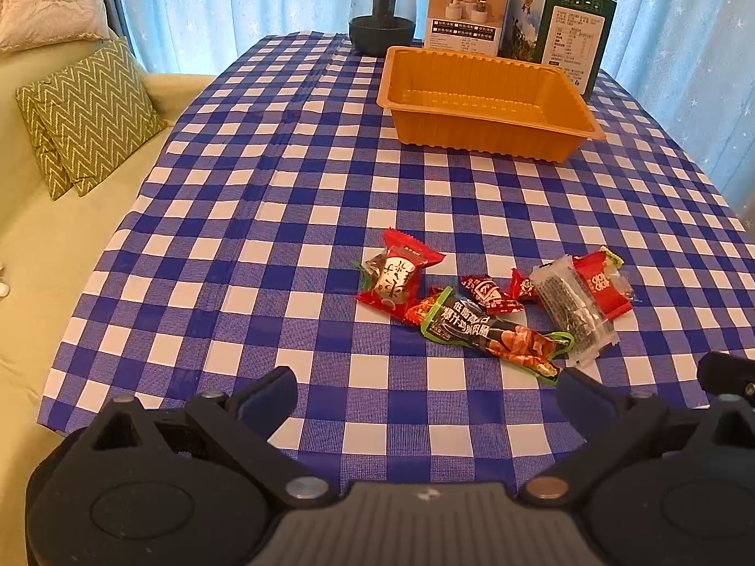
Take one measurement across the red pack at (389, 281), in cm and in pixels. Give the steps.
Real size ≈ 6.3 cm
Edges: (374, 306), (416, 239)
Size in pixels = √((416 − 374)² + (306 − 239)²) = 79 px
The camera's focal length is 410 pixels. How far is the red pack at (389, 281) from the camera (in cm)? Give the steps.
Distance = focal length × real size ÷ size in pixels = 410 × 6.3 ÷ 79 = 32.7 cm
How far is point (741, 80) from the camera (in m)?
0.725
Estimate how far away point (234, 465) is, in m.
0.065
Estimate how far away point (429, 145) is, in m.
0.487
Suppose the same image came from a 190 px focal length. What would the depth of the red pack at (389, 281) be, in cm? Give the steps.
Distance = focal length × real size ÷ size in pixels = 190 × 6.3 ÷ 79 = 15.2 cm
